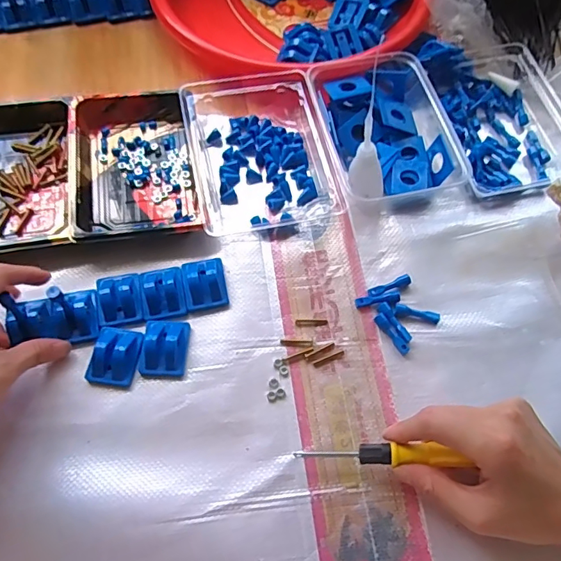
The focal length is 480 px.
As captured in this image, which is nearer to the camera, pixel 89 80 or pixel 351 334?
pixel 351 334

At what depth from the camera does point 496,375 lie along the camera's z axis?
0.36m

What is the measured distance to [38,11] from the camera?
56.5 cm

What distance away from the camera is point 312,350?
374 millimetres

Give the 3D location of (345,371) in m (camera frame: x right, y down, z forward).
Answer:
(0.052, 0.074, 0.364)

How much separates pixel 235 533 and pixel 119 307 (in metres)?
0.20

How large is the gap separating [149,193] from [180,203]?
0.03 m

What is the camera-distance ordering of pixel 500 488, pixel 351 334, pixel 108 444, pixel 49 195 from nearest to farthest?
pixel 500 488 → pixel 108 444 → pixel 351 334 → pixel 49 195

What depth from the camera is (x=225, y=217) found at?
1.446ft

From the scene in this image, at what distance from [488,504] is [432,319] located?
5.94 inches

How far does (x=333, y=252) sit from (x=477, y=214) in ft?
0.46

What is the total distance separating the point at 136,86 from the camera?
52.7 cm

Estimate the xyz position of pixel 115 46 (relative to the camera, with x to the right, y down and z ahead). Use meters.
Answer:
(-0.175, -0.246, 0.555)

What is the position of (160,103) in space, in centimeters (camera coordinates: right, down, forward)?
(-11.6, -16.9, 49.8)

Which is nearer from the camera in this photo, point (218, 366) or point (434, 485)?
point (434, 485)

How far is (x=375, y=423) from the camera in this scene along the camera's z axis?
343 millimetres

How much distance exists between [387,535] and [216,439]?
137 mm

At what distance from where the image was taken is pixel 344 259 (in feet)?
1.36

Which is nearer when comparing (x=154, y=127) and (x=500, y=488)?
(x=500, y=488)

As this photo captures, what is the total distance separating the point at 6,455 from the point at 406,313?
31.8 centimetres

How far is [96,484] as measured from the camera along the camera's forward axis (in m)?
0.33

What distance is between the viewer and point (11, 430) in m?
0.35

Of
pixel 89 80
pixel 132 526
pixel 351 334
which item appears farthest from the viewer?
pixel 89 80
